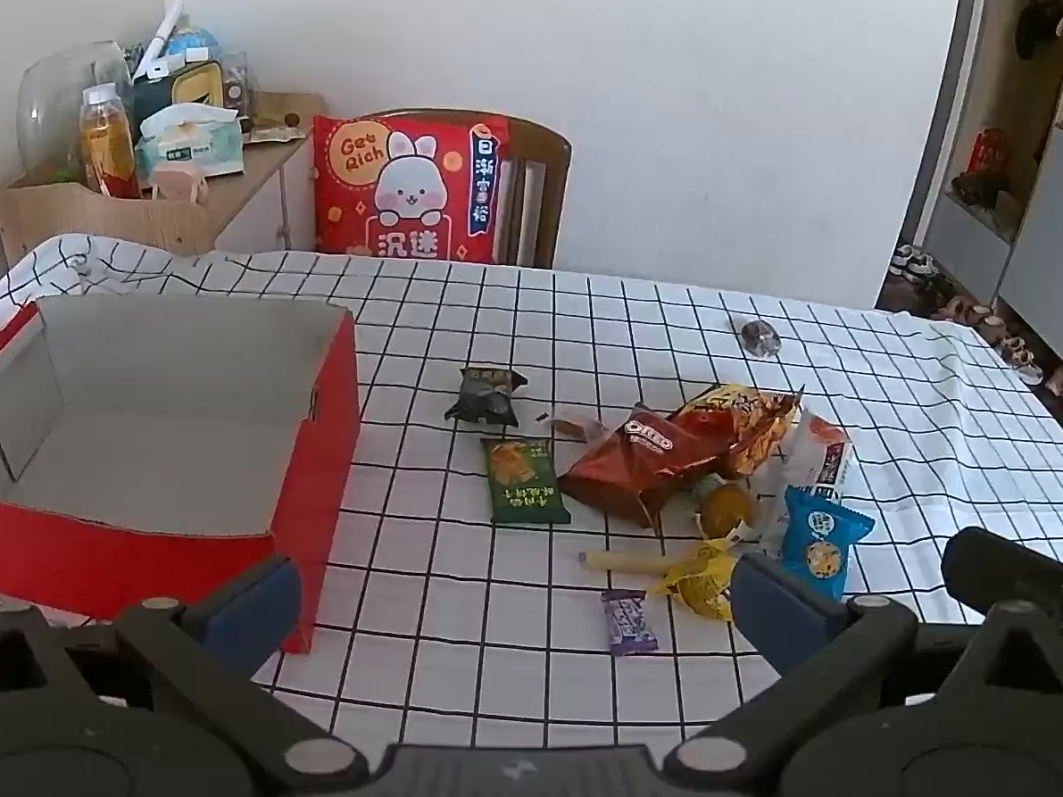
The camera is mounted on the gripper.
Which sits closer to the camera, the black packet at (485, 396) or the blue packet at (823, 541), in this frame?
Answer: blue packet
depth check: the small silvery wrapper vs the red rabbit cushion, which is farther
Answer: red rabbit cushion
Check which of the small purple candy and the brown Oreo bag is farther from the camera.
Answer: brown Oreo bag
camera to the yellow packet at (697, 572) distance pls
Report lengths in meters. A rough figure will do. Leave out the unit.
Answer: 0.38
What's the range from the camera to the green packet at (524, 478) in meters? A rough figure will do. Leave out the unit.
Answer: 0.47
